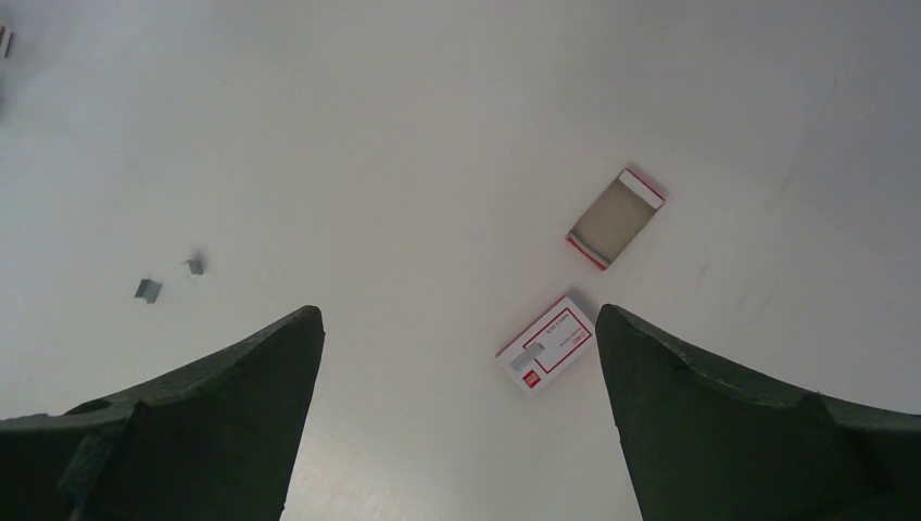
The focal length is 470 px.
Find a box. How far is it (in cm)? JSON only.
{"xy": [554, 341], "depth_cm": 33.1}
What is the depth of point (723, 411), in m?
0.078
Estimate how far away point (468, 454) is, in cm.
34.2
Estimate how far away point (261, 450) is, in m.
0.102
